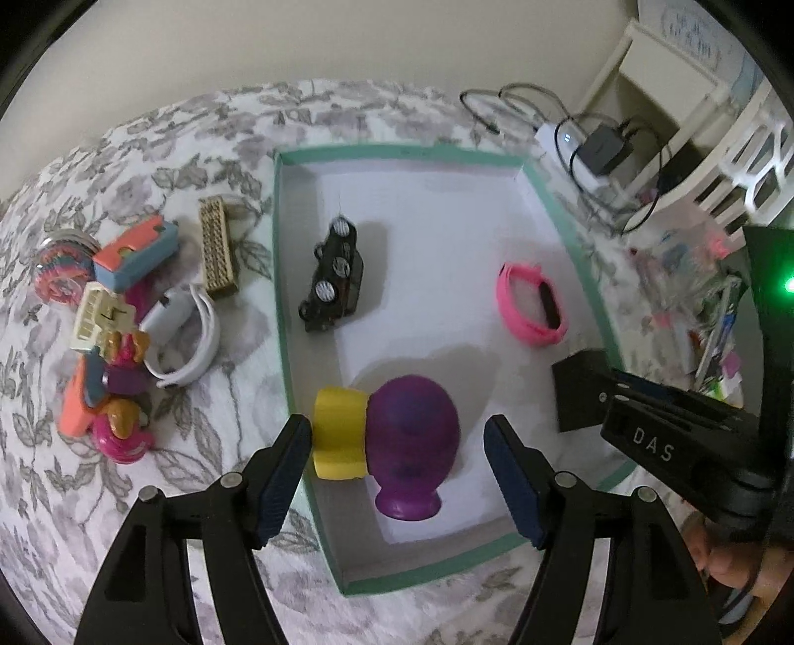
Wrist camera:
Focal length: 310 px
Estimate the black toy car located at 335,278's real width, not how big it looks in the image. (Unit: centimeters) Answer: My estimate is 2.8 centimeters.
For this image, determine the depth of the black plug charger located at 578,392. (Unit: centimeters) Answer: Its depth is about 17.7 centimeters.
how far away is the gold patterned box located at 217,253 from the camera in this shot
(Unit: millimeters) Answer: Maybe 175 millimeters.
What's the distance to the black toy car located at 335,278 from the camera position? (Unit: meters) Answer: I'd estimate 0.164 meters.
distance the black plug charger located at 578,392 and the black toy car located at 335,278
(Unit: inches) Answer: Just about 6.8 inches.
